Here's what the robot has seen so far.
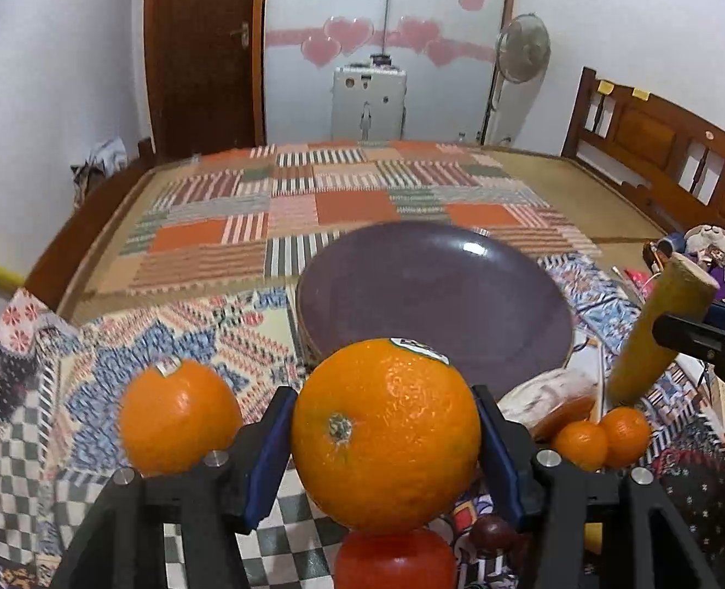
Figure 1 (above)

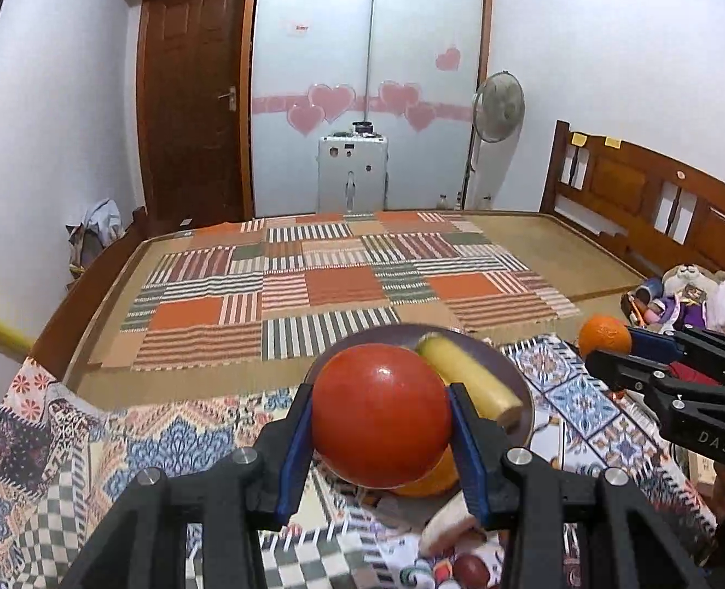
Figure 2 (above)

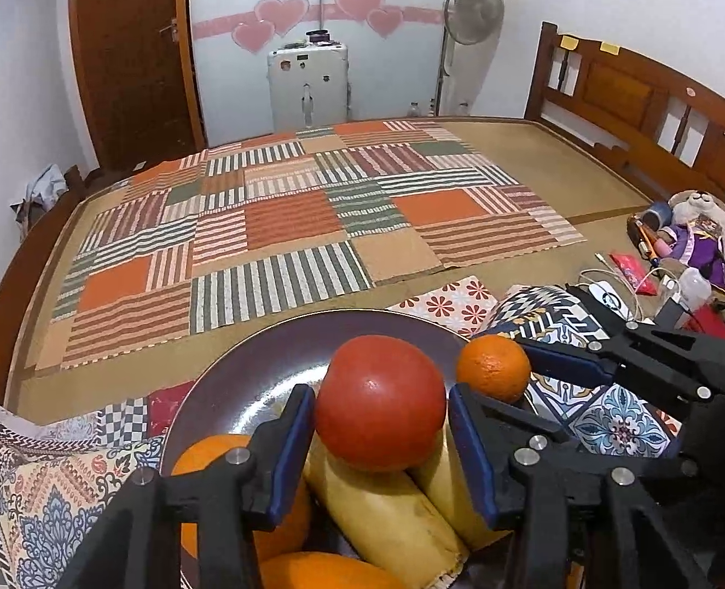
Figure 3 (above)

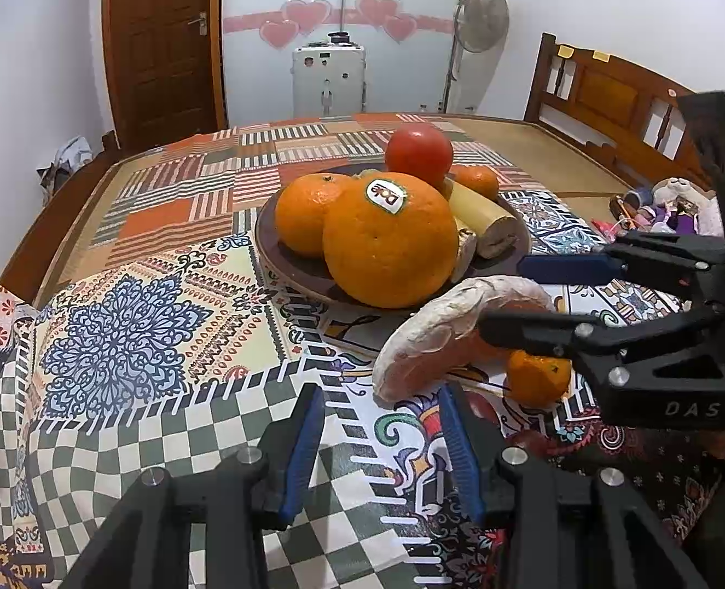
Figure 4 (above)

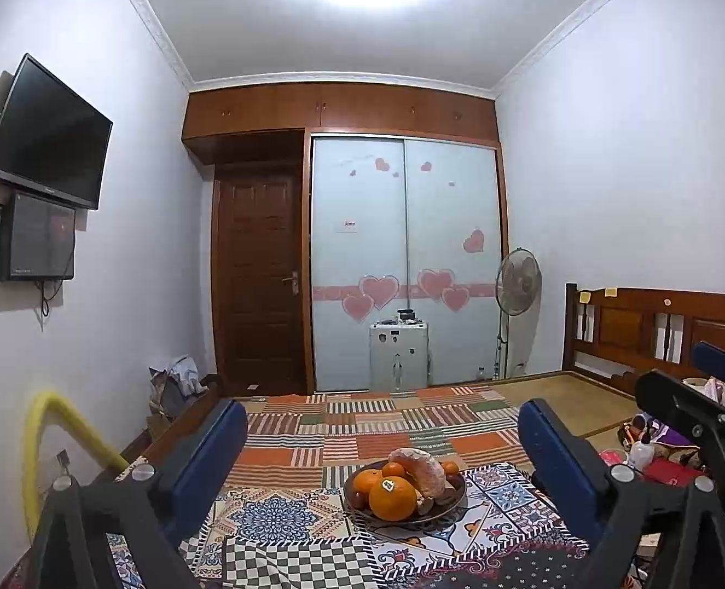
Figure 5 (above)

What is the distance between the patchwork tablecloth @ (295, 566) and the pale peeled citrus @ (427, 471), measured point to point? 23.3cm.
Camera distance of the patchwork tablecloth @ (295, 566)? 31.8cm.
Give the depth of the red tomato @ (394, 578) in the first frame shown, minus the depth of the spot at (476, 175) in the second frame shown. -197.9cm.
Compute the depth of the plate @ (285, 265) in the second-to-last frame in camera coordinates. 19.9cm.
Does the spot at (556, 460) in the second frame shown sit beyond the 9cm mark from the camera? Yes.
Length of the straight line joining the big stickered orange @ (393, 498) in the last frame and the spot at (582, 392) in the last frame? 140.3cm.
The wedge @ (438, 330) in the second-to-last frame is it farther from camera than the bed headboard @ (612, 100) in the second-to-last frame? No.
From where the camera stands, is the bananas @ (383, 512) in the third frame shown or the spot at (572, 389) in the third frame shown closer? The bananas @ (383, 512) in the third frame shown.
